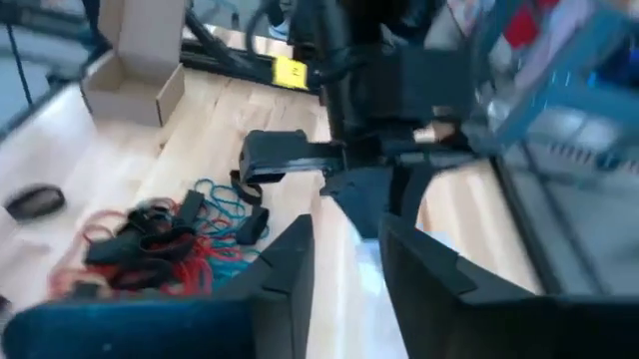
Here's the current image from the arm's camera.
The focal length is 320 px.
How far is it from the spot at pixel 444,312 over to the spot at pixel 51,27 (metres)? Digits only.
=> 0.776
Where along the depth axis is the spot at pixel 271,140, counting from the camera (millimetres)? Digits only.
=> 179
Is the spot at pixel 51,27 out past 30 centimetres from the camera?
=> Yes
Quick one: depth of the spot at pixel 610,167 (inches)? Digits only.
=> 82.7
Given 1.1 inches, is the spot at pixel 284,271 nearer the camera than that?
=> No
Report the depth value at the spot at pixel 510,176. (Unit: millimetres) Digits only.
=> 545
